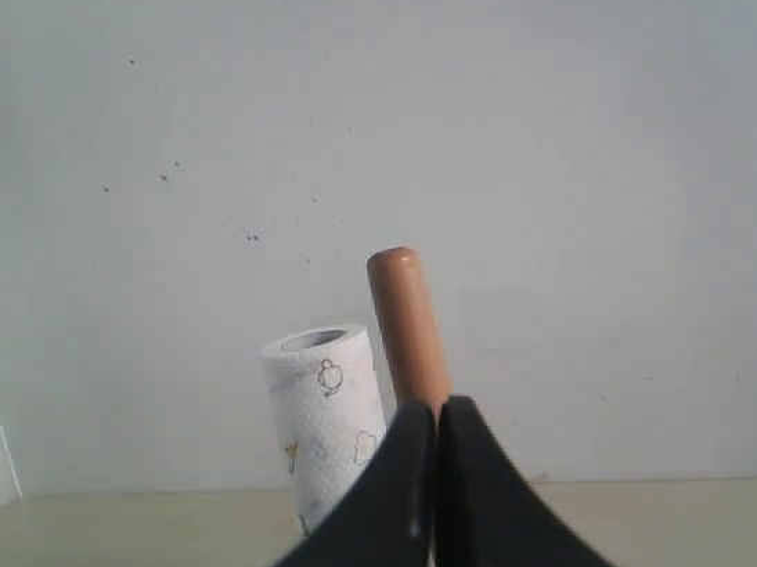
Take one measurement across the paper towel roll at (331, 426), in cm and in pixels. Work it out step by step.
True span ≈ 8.0 cm
Opposite edges: (278, 437), (382, 417)
Span in pixels = sqrt((382 - 278)^2 + (437 - 417)^2) = 106 px
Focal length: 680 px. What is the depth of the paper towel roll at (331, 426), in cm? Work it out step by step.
Depth = focal length * true span / span in pixels = 680 * 8.0 / 106 = 51.3 cm
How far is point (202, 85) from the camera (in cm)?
76.7
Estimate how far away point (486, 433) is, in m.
0.10
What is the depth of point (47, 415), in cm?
96.5
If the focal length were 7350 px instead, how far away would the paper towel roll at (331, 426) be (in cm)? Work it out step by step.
Depth = focal length * true span / span in pixels = 7350 * 8.0 / 106 = 554.7 cm
